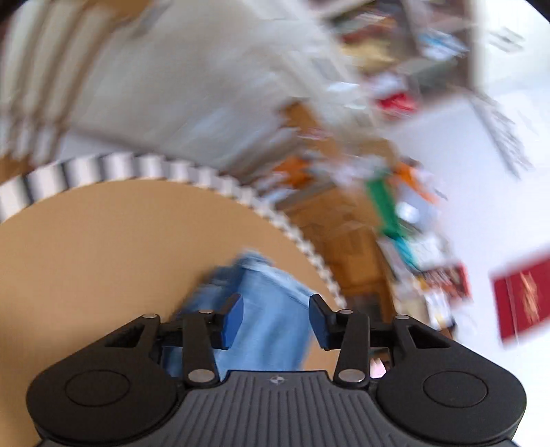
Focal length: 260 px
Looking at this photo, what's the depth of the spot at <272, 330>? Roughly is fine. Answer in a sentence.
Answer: The picture puts the spot at <272, 330> at a depth of 28 centimeters.
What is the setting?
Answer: It is a cluttered indoor room with a tan tabletop that has a black-and-white striped edge.
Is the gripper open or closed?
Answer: Open
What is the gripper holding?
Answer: Nothing visible between its fingers
